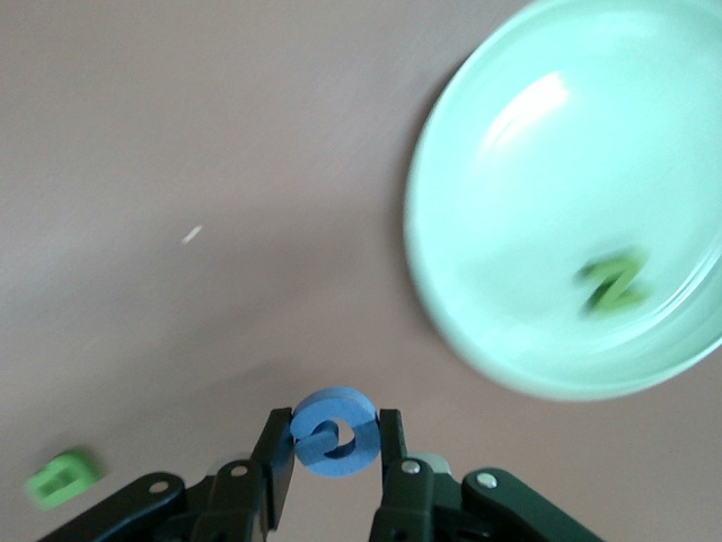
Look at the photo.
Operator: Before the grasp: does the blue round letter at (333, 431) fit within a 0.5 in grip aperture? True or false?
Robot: false
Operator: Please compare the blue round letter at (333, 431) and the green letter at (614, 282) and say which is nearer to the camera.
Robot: the blue round letter
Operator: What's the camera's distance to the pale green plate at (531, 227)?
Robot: 23.2 cm
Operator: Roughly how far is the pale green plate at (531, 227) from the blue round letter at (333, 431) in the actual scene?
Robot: 15.2 cm
